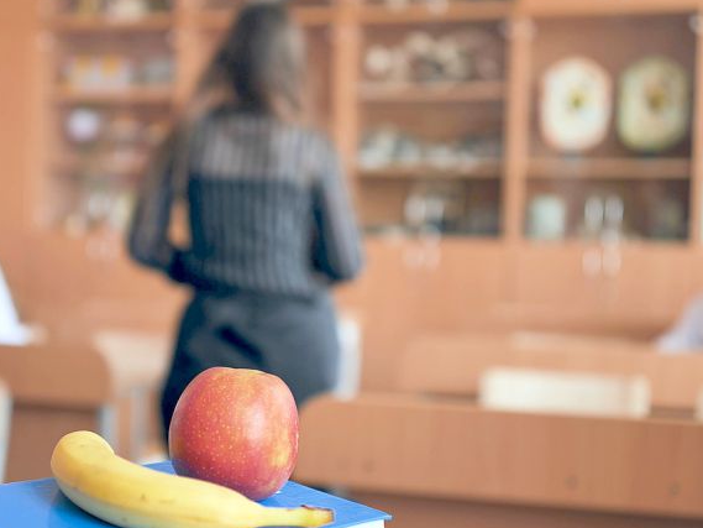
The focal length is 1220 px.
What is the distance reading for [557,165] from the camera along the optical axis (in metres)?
5.66

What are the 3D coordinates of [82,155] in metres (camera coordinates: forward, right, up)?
(6.20, -1.39, 0.56)

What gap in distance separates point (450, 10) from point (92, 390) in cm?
335

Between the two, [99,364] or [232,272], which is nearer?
[232,272]

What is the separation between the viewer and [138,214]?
2.45m

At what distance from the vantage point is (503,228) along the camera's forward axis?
5.58 metres

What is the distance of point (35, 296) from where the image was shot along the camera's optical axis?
19.7 feet

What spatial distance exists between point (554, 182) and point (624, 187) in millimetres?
316

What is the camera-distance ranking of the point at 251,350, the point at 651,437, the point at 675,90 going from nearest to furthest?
the point at 651,437, the point at 251,350, the point at 675,90

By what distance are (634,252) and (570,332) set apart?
2.09 ft

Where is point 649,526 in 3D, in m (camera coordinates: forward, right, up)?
(1.67, 0.40, -0.35)

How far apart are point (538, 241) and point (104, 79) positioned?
2.31 m

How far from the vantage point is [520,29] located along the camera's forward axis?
18.1 feet

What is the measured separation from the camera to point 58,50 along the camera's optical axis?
20.2 feet

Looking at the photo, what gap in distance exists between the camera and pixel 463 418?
175 cm

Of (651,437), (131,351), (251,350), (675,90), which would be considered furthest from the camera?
(675,90)

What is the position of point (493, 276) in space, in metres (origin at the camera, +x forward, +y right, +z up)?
(5.53, 0.64, -0.06)

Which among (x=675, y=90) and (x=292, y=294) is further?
(x=675, y=90)

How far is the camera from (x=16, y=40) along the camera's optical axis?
238 inches

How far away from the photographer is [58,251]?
19.6 ft

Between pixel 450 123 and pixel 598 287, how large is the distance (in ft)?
3.53

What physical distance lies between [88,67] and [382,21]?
60.5 inches

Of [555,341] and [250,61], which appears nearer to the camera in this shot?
[250,61]
